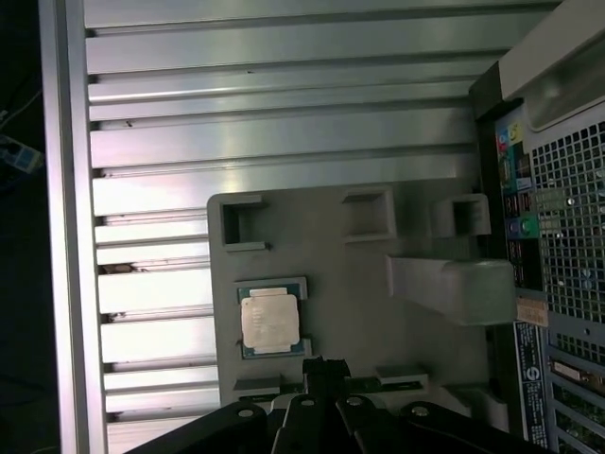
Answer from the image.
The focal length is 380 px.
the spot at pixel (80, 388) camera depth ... 29.8 cm
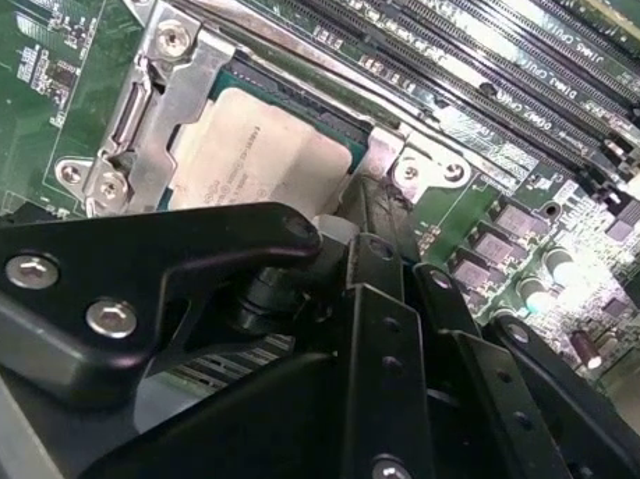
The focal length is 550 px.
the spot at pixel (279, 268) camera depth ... 10.6 cm
